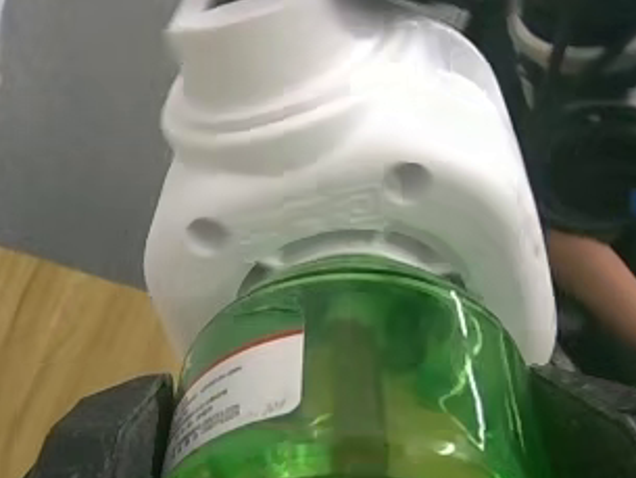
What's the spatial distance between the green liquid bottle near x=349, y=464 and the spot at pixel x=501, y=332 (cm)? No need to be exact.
Best guess: 3 cm.

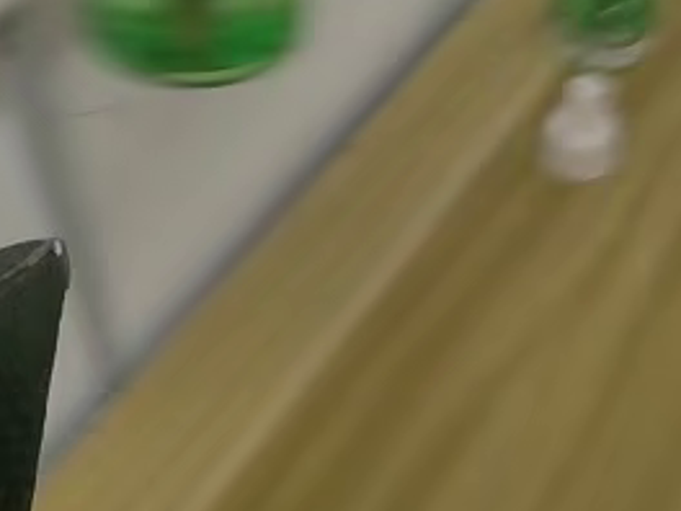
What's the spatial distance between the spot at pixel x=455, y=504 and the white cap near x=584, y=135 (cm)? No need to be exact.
Best guess: 17 cm.

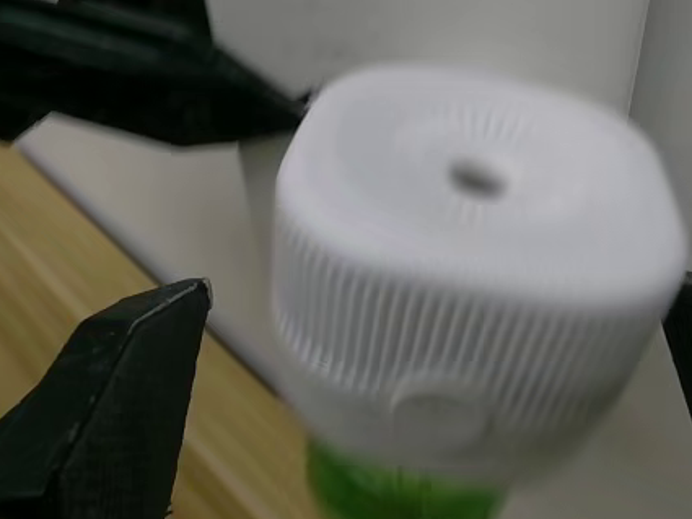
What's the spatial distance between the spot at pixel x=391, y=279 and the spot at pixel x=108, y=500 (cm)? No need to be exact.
Best guess: 4 cm.

